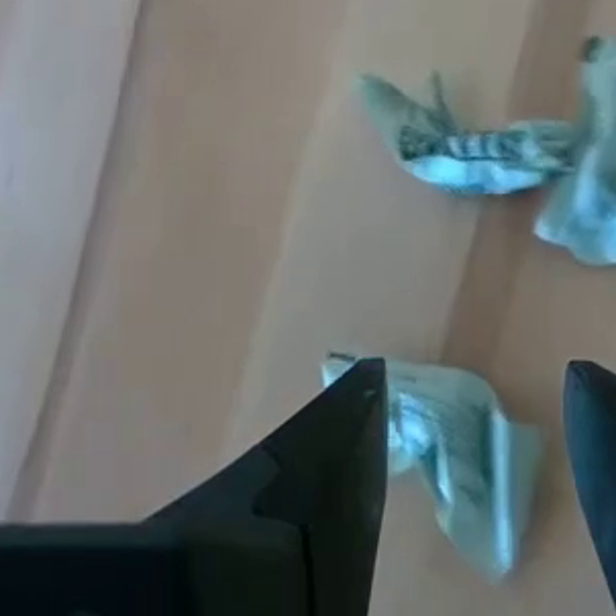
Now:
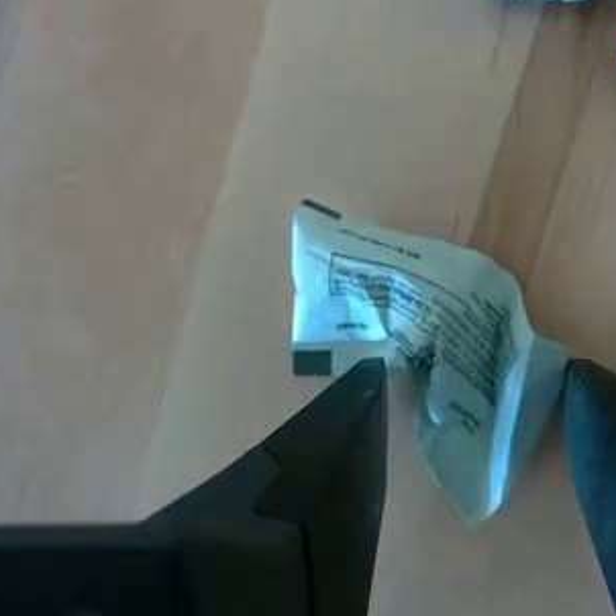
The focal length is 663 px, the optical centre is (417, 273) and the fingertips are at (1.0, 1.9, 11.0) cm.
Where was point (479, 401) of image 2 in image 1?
[478, 481]
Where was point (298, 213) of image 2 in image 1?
[327, 363]
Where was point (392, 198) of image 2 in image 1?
[383, 338]
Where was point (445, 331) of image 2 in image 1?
[444, 431]
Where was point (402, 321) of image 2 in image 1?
[412, 429]
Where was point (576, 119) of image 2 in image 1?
[513, 273]
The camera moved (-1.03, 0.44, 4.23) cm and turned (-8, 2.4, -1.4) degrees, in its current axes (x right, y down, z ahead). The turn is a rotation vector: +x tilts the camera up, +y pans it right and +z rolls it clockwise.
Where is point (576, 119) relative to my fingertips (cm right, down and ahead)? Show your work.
In image 1: (513, 273)
Lens distortion: small
Corrected for the turn = (513, 273) rotated by (8, -2.4, 1.4) degrees = (487, 182)
Parallax in x = 487 - 576 = -89 px
Pixels from centre = 487 - 417 = 70 px
Depth = (focal length * move right - pixels from centre * move ahead) / parallax = (663 * (-1.03) - 70 * 4.23) / (-89) = (-682.89 - 296.1) / (-89) = -978.99 / (-89) = 11.0 cm
Right of the camera = (x - centre x) * depth / focal length = (576 - 417) * 11.0 / 663 = 2.6 cm
Down from the camera = (y - centre y) * depth / focal length = (119 - 273) * 11.0 / 663 = -2.6 cm
From the fingertips = (right, down, depth) - fingertips = (2.6, -2.6, 11.0) - (1.0, 1.9, 11.0) = (1.6, -4.5, 0.0) cm
Between the fingers? no
